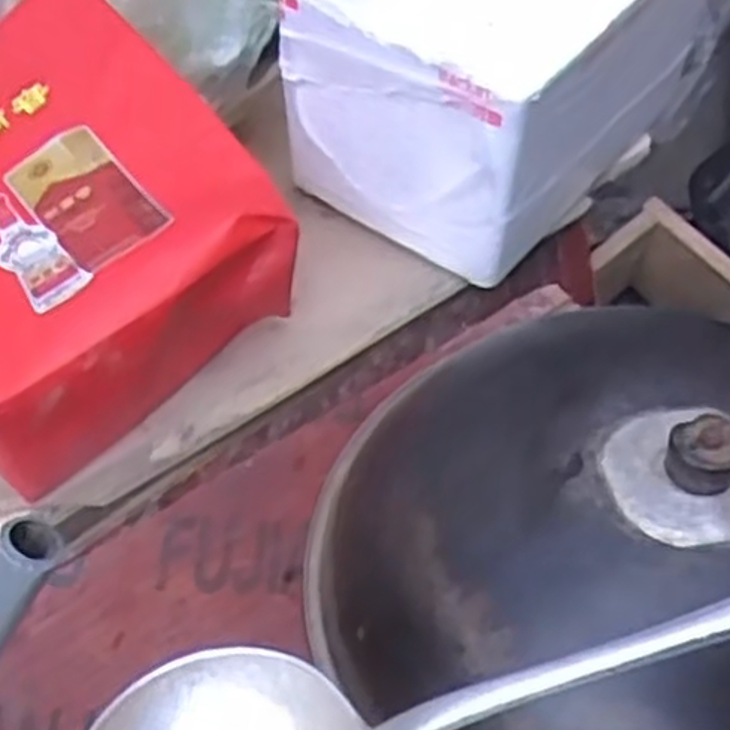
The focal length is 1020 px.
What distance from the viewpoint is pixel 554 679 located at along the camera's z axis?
34.3 centimetres

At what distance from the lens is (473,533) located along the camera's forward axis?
509mm

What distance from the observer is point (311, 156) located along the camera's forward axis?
0.994 metres

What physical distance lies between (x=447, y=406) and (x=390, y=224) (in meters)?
0.442

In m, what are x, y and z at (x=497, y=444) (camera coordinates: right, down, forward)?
(0.069, 0.042, 0.536)

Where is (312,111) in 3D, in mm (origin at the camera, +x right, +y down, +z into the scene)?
(-48, -229, 947)

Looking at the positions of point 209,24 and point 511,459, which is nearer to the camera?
point 511,459

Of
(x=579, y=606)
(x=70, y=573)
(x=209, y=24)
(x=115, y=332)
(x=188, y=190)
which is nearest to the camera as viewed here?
(x=579, y=606)

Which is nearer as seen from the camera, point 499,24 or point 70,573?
point 70,573

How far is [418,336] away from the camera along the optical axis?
1.017 metres

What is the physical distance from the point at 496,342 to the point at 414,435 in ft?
0.279

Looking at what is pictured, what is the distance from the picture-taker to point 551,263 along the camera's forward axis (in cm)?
107.5

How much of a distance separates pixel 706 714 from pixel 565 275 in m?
0.700

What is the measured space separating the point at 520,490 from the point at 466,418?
5.7 cm

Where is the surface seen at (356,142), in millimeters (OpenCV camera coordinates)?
(-9, -197, 932)

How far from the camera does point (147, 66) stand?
0.888 metres

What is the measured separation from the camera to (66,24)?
2.975 ft

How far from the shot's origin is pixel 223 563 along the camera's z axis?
622 mm

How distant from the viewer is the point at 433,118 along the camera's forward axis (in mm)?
856

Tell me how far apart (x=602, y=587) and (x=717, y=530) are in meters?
0.062

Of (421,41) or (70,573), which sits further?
(421,41)

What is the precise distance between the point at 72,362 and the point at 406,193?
35.5cm

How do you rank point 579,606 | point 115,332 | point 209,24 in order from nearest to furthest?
point 579,606, point 115,332, point 209,24
